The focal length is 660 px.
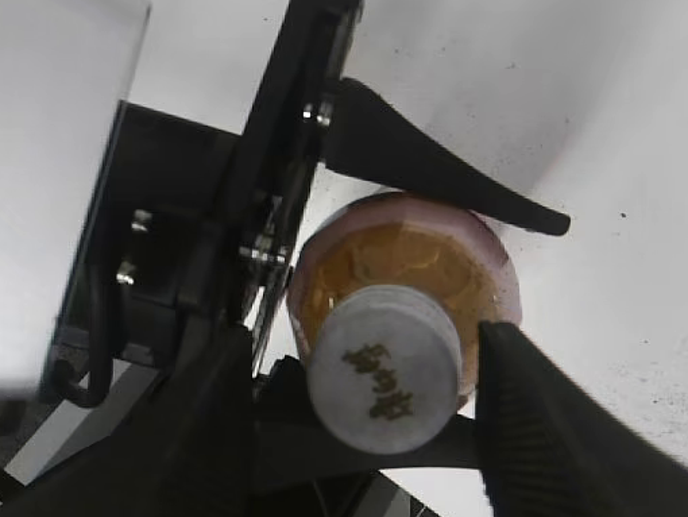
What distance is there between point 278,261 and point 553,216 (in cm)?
7.7

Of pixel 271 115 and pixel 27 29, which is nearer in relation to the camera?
pixel 27 29

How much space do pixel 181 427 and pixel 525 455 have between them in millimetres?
46

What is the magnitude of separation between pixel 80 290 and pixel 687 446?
29.7 centimetres

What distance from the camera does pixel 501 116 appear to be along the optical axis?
313mm

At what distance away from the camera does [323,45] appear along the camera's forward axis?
6.60 inches

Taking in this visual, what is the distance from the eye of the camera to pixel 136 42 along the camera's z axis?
10.0 centimetres

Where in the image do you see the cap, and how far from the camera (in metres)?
(383, 385), 0.117 metres

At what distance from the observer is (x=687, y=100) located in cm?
29.8

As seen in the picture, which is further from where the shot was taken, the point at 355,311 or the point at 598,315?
the point at 598,315

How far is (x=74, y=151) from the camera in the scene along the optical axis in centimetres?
9.7

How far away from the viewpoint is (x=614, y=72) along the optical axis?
0.987 ft

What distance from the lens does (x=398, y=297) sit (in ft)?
0.401

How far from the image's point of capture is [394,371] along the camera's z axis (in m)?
0.117

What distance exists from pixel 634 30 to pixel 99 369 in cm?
26.7

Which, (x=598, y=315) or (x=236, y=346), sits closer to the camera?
(x=236, y=346)

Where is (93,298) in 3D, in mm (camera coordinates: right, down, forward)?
(-55, 9, 150)

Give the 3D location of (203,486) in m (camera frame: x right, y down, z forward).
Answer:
(-0.019, 0.031, 0.091)
